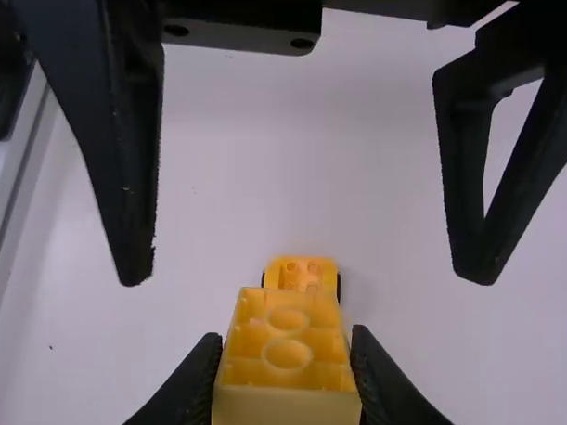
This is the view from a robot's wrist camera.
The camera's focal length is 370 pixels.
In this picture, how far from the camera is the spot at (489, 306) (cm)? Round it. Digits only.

28

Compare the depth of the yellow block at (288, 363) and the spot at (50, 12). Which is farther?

yellow block at (288, 363)

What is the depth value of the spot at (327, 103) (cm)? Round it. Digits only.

35

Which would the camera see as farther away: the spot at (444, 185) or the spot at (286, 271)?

spot at (286, 271)

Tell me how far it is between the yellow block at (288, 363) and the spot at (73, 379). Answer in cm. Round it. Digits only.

30

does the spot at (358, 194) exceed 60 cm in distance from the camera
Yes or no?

No

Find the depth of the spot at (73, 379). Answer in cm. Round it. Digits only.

30

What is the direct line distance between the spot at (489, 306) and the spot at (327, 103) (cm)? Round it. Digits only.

22

